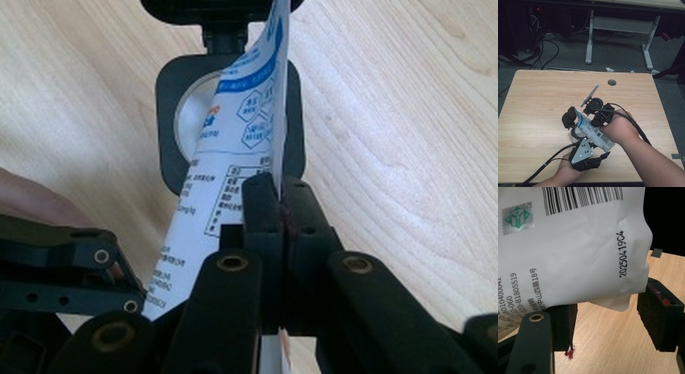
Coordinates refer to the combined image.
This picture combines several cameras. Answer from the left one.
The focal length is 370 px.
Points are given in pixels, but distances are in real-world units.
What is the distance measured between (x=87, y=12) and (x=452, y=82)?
0.893ft

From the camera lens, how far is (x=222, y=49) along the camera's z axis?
0.185 metres

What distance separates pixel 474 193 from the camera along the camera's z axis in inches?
11.04

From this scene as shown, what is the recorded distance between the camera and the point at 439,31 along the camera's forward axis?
279mm

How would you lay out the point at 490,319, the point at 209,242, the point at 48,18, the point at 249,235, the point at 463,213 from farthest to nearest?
1. the point at 463,213
2. the point at 48,18
3. the point at 209,242
4. the point at 249,235
5. the point at 490,319

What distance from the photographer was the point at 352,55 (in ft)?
0.899

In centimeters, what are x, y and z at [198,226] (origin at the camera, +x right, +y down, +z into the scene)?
(-2.0, 1.6, 14.7)

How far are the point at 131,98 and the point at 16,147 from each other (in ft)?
0.291

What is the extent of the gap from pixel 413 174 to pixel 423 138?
0.091 feet

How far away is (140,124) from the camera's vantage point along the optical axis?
0.263 m

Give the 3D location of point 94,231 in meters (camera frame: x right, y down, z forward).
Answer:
(-0.051, 0.015, 0.119)

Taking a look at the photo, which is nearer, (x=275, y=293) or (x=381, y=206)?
(x=275, y=293)

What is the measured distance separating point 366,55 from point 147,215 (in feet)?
0.651

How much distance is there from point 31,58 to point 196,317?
0.271m

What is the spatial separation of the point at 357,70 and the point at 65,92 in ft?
0.695

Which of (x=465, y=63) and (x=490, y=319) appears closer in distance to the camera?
(x=490, y=319)

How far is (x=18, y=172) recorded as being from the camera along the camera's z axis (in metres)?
0.257

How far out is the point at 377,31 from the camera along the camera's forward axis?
275 mm

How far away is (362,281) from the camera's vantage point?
0.227ft

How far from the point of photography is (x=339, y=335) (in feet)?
0.228

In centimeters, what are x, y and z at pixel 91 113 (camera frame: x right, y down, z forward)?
(-11.3, -5.3, 26.1)

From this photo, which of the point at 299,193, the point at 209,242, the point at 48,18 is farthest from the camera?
the point at 48,18

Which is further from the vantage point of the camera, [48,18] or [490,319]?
[48,18]
